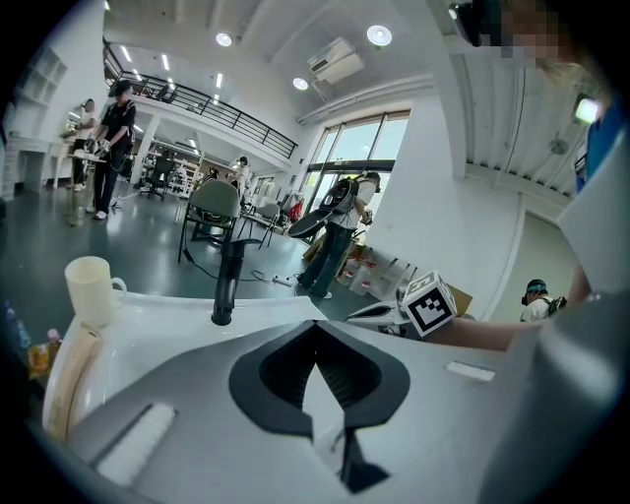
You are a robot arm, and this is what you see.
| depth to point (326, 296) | 168.8cm. |
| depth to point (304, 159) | 503.1cm. |
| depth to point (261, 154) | 502.1cm. |
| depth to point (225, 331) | 26.5cm. |
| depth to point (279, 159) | 547.0cm. |
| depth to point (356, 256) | 263.1cm. |
